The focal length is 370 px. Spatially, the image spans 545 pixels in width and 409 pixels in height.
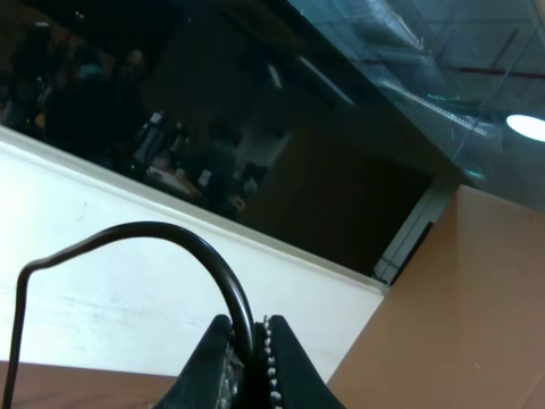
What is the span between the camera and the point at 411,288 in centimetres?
109.0

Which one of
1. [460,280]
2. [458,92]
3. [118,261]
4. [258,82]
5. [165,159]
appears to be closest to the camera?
[118,261]

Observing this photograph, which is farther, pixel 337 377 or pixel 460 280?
pixel 337 377

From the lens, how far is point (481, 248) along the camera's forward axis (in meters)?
0.999

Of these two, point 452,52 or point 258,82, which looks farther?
point 452,52

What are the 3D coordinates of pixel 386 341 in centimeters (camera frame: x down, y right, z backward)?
(39.4, 32.6, -107.8)

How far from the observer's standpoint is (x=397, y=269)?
114.2 centimetres

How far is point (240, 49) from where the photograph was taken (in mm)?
712

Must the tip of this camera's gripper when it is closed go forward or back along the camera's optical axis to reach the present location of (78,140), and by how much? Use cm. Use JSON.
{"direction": "forward", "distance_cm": 50.8}

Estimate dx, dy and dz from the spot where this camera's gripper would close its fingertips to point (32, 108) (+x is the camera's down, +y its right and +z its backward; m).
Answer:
(-0.185, -0.372, -0.460)

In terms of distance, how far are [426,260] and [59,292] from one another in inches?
37.09

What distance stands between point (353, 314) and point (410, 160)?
47.1 centimetres

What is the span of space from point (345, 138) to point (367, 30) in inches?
9.71

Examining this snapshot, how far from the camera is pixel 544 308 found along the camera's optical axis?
0.854 metres

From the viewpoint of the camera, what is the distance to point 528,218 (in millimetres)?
952

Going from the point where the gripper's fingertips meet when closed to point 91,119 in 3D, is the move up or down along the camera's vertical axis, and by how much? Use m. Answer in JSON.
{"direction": "up", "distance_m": 0.177}

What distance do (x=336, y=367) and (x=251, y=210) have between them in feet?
2.059

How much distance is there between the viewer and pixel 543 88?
106.0 cm

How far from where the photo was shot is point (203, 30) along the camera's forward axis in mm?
665

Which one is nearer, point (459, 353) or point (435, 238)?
point (459, 353)

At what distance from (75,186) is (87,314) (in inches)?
9.81

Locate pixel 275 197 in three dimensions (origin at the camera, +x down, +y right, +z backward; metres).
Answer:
(-0.017, 0.005, -0.860)

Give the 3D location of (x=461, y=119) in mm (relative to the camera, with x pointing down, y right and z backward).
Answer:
(-254, 564, -1135)

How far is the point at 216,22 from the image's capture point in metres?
0.673

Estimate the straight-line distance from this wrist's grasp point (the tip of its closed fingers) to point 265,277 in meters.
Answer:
0.766

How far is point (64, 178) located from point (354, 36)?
2.214ft

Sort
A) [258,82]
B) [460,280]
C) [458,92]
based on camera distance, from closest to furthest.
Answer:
[258,82] < [460,280] < [458,92]
